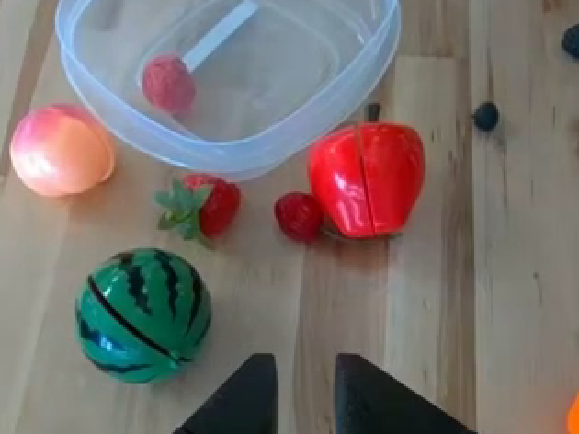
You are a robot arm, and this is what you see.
Would a 12 centimeters slot accommodate the striped green ball at pixel (x=144, y=313) widthwise? True or false?
Answer: true
Would a 2 centimeters slot accommodate the peach-coloured ball at pixel (x=61, y=149) widthwise? True or false?
Answer: false
How much distance separates the camera from the strawberry at pixel (x=203, y=206)? (in cm) Roughly is fine.
Answer: 30
